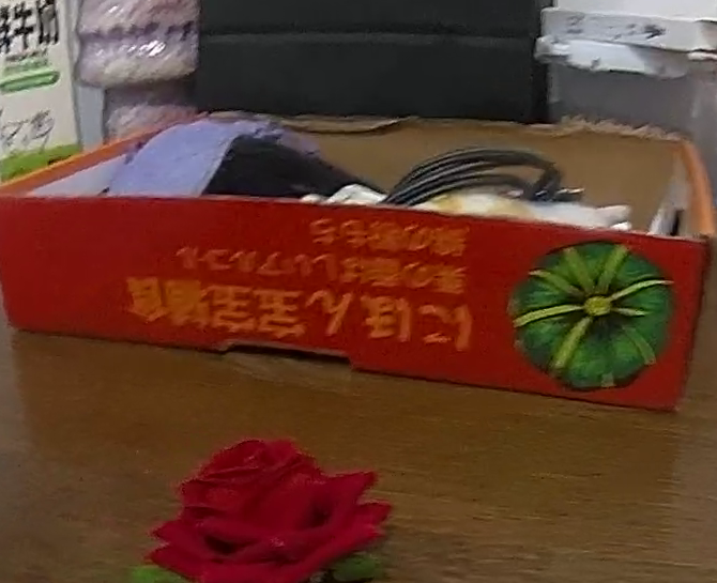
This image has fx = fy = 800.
<question>distance from camera to point column 638, row 485, in centimeters? Round it. Format: JSON</question>
<answer>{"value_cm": 24}</answer>
<question>distance from camera to point column 574, row 435, in centimeters? Round it. Format: JSON</question>
<answer>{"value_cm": 27}</answer>
<question>distance from camera to point column 96, row 475, in centimeters? Round it. Format: JSON</question>
<answer>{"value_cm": 26}</answer>
<question>distance from camera to point column 345, row 117, in centimeters? Round it. Format: JSON</question>
<answer>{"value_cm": 54}</answer>
<question>distance from camera to point column 656, row 543, in centimeters? Round it. Format: JSON</question>
<answer>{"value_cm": 21}</answer>
<question>distance from camera to point column 558, row 35, in centimeters? Round it. Format: JSON</question>
<answer>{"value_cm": 50}</answer>
